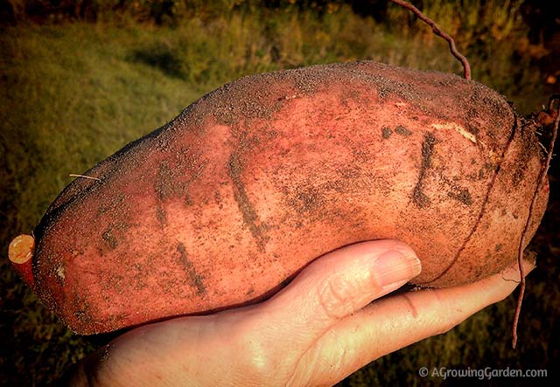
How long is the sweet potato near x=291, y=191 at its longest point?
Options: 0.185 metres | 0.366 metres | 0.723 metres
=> 0.185 metres
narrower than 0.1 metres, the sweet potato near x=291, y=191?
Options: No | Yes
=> Yes
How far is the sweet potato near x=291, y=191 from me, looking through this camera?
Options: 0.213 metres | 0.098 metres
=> 0.213 metres
